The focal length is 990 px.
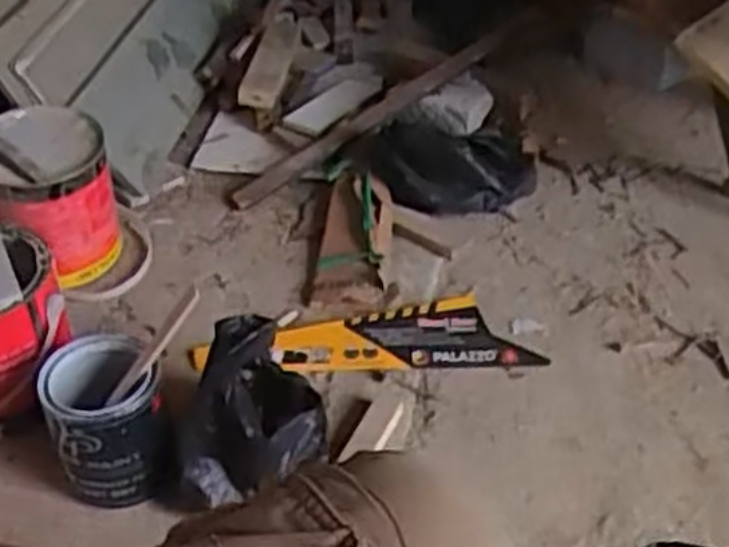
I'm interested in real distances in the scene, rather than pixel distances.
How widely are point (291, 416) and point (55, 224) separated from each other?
1.168ft

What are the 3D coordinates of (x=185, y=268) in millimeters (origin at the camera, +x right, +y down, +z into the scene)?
(-214, -6, 1178)

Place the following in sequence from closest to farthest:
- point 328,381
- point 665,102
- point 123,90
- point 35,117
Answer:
point 328,381 → point 35,117 → point 123,90 → point 665,102

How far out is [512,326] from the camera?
3.553ft

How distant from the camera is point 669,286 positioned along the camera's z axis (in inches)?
44.74

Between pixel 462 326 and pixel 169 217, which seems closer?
pixel 462 326

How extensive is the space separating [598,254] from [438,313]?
0.734 feet

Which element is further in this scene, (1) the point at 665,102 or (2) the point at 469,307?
(1) the point at 665,102

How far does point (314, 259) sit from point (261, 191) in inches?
5.82

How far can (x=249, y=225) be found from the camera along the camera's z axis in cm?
123.4

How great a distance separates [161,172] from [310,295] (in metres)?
0.306

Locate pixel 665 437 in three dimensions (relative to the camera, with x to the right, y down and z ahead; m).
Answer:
(0.292, 0.160, 0.979)

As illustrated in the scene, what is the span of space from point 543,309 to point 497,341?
0.090 metres

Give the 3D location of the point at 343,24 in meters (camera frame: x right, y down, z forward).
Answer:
(-0.035, -0.412, 1.643)

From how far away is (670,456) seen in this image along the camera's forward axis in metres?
0.960

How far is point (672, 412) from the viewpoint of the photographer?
100.0cm

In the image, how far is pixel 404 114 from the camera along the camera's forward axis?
131.1 centimetres

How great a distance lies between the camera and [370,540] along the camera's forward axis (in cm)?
40.0

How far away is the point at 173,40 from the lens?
145.3 centimetres

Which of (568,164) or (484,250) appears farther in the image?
(568,164)

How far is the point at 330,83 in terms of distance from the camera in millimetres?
1485

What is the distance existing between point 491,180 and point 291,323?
31.0 cm

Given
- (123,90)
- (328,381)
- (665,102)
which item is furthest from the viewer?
(665,102)
